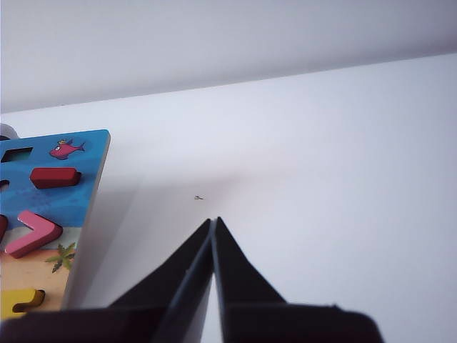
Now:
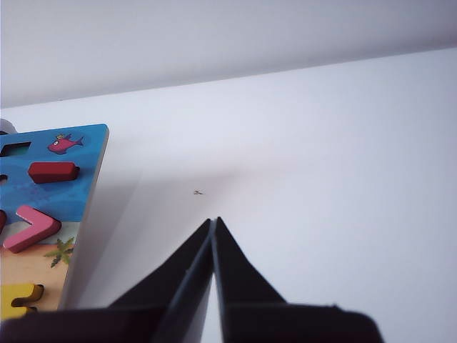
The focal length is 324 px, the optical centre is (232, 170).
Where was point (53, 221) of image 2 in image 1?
[55, 226]
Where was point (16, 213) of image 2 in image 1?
[18, 218]
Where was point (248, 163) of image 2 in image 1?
[248, 168]
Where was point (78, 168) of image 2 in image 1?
[79, 174]
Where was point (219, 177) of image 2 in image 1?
[220, 182]
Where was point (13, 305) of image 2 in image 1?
[14, 310]
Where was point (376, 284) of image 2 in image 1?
[377, 289]
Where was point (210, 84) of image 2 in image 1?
[210, 90]
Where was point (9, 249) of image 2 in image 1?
[10, 254]
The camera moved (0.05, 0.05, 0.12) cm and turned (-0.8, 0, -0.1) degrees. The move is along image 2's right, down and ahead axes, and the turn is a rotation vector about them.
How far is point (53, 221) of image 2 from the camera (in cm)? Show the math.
Same point in image 1: (55, 226)
Lens distortion: small
Corrected for the turn = (55, 226) rotated by (0.8, 0, 0.1) degrees = (55, 221)
Shift in x = 55 - 53 = 2 px, too small to triangulate
Depth by eye ≈ 22.3 cm
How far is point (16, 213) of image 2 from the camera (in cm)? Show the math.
Same point in image 1: (18, 218)
Lens distortion: small
Corrected for the turn = (18, 218) rotated by (0.8, 0, 0.1) degrees = (18, 213)
Shift in x = 18 - 16 = 2 px, too small to triangulate
Depth by eye ≈ 23.2 cm
